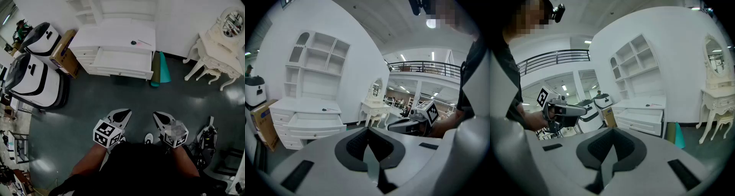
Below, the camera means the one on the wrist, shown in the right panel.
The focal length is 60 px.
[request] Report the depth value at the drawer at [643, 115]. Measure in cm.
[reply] About 76.2 centimetres.
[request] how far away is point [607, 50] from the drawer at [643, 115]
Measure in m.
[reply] About 2.056 metres.
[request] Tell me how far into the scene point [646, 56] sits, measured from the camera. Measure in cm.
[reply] About 89.1 centimetres.
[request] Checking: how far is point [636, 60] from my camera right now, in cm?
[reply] About 109.1 centimetres.
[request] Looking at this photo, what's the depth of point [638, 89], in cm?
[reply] About 129.2 centimetres.
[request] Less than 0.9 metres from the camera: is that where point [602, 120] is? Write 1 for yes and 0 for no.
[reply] 0
